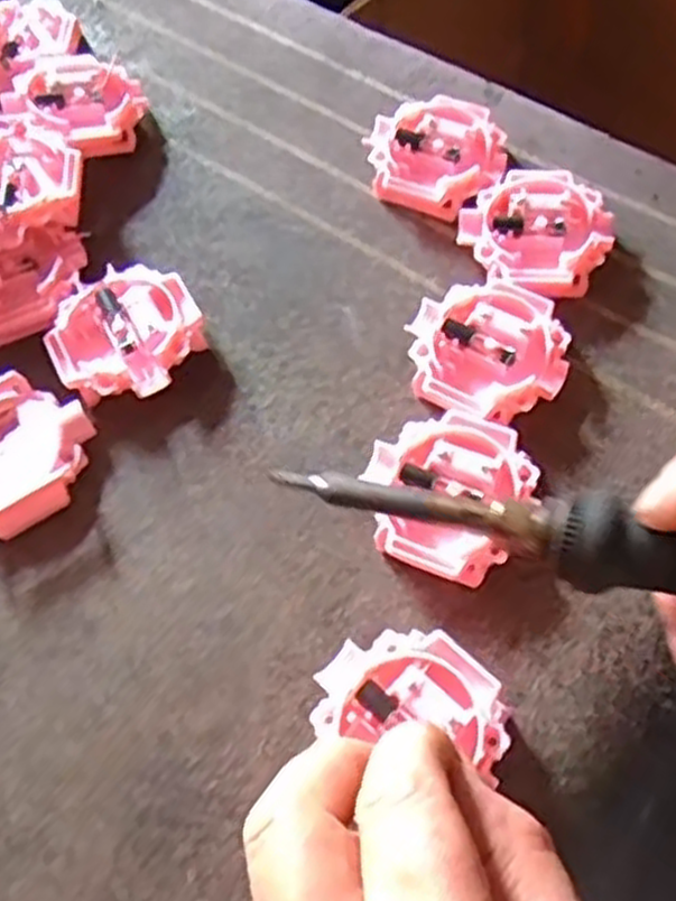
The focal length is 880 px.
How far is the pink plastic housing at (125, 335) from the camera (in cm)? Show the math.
Edge pixels: (62, 384), (187, 288)
Real span ≈ 5.7 cm
Span in pixels = sqrt((187 - 62)^2 + (384 - 288)^2) = 158 px
Distance from the camera = focal length * real span / span in pixels = 880 * 5.7 / 158 = 31.7 cm
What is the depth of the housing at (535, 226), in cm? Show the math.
Edge pixels: (456, 235), (615, 235)
Real span ≈ 6.0 cm
Span in pixels = 615 - 456 = 159 px
Distance from the camera = focal length * real span / span in pixels = 880 * 6.0 / 159 = 33.2 cm
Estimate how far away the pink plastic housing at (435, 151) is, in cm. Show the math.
Edge pixels: (367, 159), (506, 159)
Real span ≈ 5.6 cm
Span in pixels = 506 - 367 = 139 px
Distance from the camera = focal length * real span / span in pixels = 880 * 5.6 / 139 = 35.5 cm
